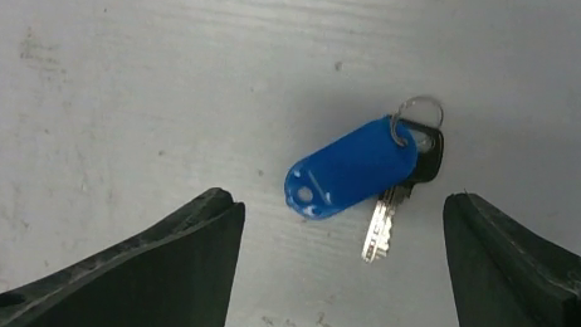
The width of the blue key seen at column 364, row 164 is 2.1cm.
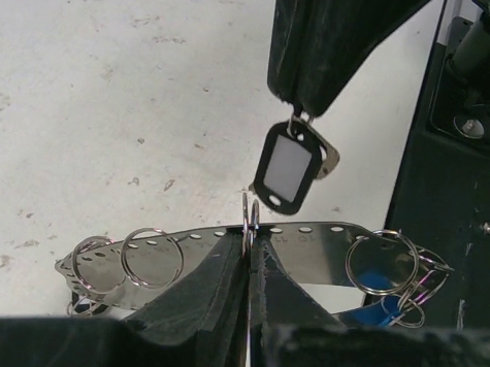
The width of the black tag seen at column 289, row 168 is 2.0cm.
